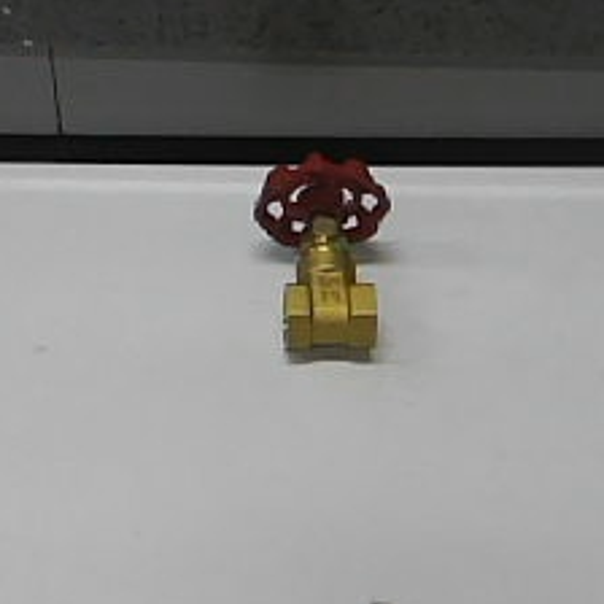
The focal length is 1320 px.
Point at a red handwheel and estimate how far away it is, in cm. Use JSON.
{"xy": [311, 190], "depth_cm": 51.2}
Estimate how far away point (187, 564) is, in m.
0.424
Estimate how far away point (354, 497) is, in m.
0.448
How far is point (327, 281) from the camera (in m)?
0.489
